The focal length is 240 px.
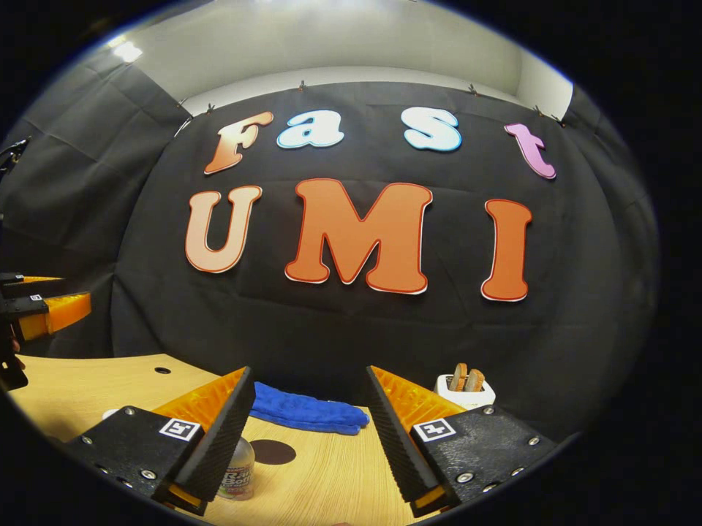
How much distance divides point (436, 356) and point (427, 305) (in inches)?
5.55

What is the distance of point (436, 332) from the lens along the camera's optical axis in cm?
50.0

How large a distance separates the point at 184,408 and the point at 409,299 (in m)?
0.503

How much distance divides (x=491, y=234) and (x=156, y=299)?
105.6 cm

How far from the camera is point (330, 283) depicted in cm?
56.0

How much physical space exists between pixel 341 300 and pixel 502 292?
39.7 centimetres

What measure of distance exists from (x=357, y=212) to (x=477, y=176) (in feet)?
1.233

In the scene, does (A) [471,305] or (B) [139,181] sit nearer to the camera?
(A) [471,305]

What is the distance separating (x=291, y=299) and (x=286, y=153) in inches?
21.30

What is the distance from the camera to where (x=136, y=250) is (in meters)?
0.654

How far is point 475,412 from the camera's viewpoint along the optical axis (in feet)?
0.227

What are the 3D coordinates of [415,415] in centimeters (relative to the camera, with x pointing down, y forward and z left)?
(7.7, 8.4, -3.3)

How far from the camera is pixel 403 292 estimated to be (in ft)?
1.718

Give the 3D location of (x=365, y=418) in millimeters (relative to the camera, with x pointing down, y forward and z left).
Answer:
(391, 420, -52)

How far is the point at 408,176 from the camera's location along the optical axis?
60.2 centimetres

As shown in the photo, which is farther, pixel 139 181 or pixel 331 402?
pixel 139 181

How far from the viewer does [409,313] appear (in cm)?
52.0

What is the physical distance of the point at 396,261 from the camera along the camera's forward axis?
0.543m

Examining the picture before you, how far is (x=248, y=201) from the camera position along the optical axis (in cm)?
65.0

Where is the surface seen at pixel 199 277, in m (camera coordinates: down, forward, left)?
(0.048, 0.610, 0.455)
